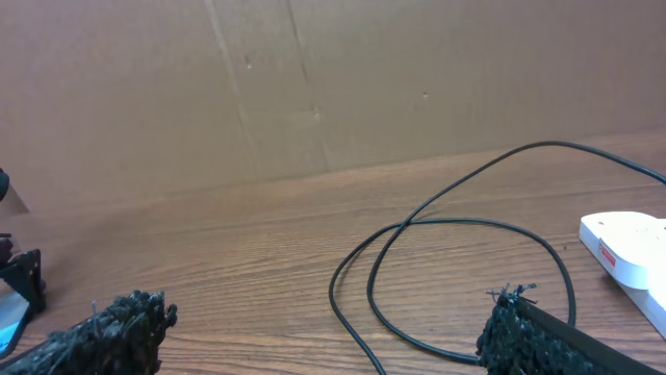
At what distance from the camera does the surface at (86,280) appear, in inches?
19.6 inches

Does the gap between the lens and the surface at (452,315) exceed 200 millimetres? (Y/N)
Y

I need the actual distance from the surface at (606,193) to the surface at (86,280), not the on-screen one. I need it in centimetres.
71.3 centimetres

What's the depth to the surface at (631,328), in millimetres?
253 millimetres

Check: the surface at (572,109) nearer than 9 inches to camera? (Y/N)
N

